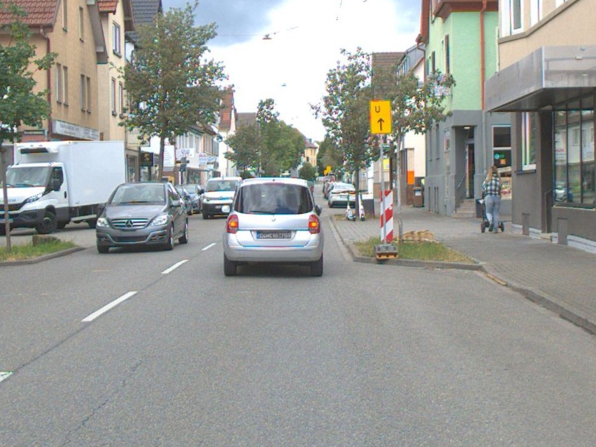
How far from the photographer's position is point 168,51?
4362cm

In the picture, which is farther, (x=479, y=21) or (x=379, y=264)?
(x=479, y=21)

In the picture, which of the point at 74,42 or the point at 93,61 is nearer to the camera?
the point at 74,42

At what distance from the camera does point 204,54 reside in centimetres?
4420

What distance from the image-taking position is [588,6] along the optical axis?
1990 cm

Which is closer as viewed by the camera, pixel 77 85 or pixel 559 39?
pixel 559 39

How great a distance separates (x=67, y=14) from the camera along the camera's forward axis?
4330 cm

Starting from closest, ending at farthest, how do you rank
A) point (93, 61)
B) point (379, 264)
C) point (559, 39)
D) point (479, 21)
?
point (379, 264)
point (559, 39)
point (479, 21)
point (93, 61)

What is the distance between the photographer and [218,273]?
17044 mm

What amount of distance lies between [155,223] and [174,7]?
932 inches

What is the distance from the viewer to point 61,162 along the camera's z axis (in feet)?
113

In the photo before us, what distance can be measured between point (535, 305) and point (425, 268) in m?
5.37

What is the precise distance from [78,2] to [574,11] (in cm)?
2919

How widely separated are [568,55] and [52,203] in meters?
20.1

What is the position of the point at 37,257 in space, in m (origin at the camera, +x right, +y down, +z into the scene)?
(-5.34, 0.66, 21.09)

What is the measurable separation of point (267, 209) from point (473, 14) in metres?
25.8

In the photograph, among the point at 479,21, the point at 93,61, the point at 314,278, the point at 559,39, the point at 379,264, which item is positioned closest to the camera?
the point at 314,278

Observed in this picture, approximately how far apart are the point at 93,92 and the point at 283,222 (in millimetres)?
33694

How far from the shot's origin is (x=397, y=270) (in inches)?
701

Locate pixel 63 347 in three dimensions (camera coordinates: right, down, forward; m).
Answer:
(-2.14, 1.08, 9.42)

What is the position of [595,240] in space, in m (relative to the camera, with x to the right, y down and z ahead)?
(5.70, 0.30, 19.84)

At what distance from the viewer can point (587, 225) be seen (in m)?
20.4

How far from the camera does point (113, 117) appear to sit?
52.9m
